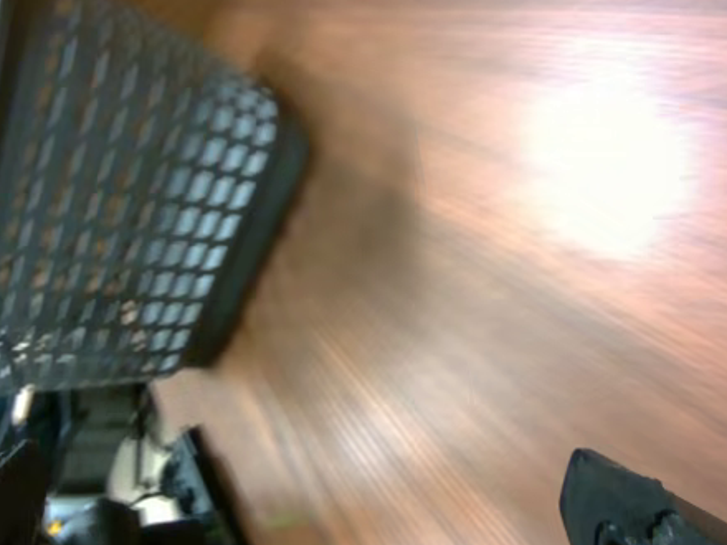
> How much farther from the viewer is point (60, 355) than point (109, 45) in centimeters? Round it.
11 cm
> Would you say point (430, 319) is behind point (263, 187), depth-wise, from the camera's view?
No
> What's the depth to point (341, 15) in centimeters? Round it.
51 cm
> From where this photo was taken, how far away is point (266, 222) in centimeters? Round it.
54 cm
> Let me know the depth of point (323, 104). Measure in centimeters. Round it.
51 cm
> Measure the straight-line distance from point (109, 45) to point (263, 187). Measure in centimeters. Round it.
18 cm
